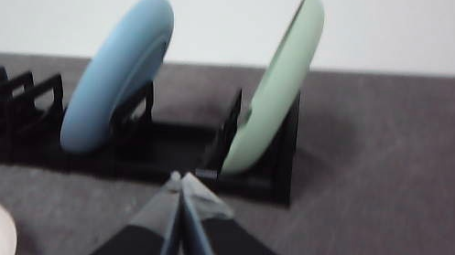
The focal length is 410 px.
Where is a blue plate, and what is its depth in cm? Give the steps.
Pixel: (115, 77)
Edges: (65, 149), (169, 3)
Size in the image = √((169 - 65)² + (149 - 3)²) = 179 px
True size ≈ 17.7 cm
Depth = focal length × true size / size in the image = 410 × 17.7 / 179 = 40.5 cm
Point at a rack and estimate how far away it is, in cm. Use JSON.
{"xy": [112, 137], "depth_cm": 43.4}
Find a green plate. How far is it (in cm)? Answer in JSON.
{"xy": [276, 85], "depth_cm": 33.5}
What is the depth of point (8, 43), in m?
0.892
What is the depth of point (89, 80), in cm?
36.0
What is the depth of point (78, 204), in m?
0.400
